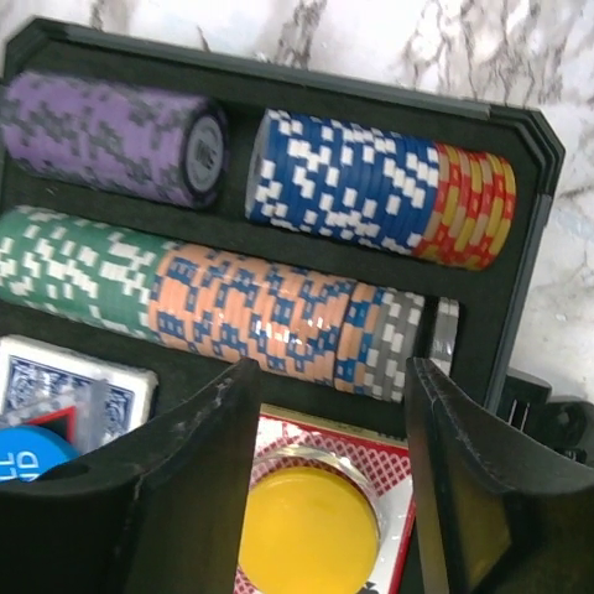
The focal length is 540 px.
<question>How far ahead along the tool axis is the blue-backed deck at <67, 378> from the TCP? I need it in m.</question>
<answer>0.029 meters</answer>
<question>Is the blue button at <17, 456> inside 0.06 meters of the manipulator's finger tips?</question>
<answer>no</answer>
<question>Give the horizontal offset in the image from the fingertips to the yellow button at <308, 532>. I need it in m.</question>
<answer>left 0.011 meters</answer>
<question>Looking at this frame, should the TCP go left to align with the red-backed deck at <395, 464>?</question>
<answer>no</answer>
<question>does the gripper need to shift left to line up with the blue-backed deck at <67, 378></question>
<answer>yes</answer>
